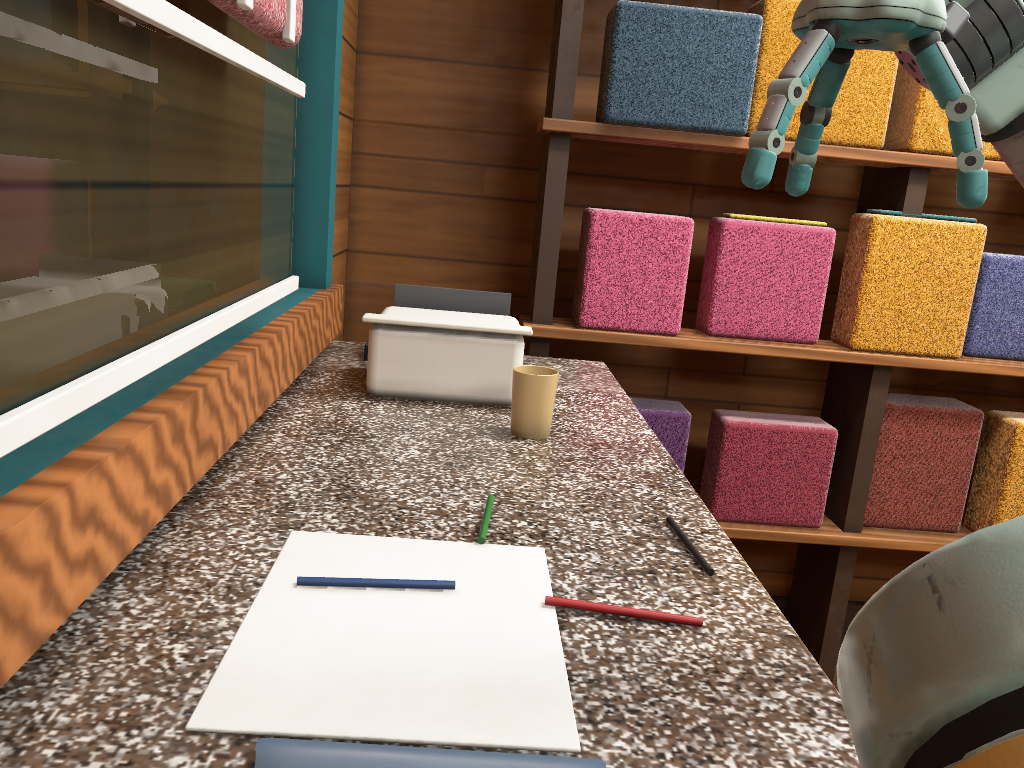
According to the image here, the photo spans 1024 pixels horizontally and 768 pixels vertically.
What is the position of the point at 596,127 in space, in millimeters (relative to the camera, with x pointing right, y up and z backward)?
(202, 613, -2063)

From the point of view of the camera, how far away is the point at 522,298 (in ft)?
8.297

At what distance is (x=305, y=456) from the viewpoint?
3.684 ft

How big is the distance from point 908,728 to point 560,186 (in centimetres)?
205.7

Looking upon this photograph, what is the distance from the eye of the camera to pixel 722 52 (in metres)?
2.012

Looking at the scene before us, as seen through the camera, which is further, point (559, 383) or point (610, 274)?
point (610, 274)

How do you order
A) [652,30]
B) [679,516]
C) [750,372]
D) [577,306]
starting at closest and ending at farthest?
[679,516] → [652,30] → [577,306] → [750,372]

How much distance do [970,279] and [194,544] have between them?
2.038 metres

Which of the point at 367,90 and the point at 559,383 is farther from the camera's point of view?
the point at 367,90

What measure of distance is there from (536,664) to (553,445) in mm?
616

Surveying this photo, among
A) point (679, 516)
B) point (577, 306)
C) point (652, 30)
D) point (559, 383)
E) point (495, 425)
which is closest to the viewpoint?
point (679, 516)

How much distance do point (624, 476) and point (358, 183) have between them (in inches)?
61.65

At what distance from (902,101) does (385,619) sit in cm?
202.6

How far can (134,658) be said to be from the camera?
638mm

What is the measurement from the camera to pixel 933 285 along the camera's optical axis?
2.186 m

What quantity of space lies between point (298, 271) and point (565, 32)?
87.4 centimetres

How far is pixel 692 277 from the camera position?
253.4 cm

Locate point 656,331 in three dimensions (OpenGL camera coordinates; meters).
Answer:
(0.365, 0.133, -2.184)

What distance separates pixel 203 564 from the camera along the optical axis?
2.612 ft

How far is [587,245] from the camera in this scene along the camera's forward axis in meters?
2.135

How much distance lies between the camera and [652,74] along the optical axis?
201.7cm

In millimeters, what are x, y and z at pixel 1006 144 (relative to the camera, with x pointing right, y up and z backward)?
(458, 222, -800)

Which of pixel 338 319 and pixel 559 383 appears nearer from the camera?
pixel 559 383
